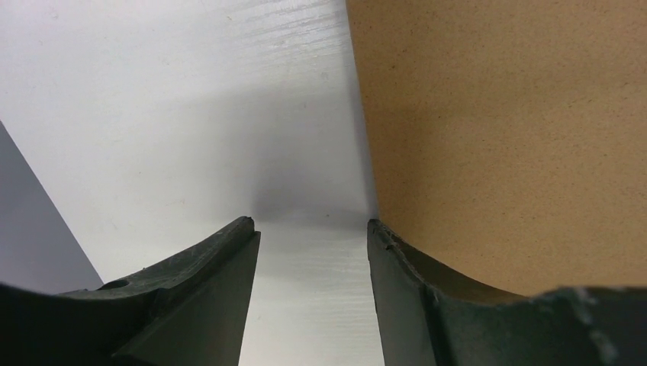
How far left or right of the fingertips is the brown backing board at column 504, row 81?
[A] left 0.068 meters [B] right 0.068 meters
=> B
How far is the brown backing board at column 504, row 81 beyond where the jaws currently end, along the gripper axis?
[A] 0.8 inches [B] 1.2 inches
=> A
